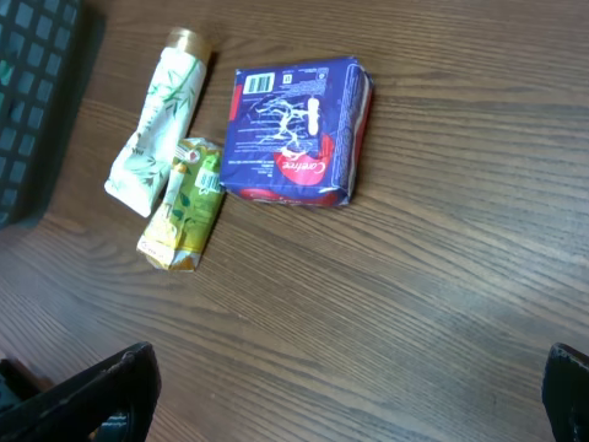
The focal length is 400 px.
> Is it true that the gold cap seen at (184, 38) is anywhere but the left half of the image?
no
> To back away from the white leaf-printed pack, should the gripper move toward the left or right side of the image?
right
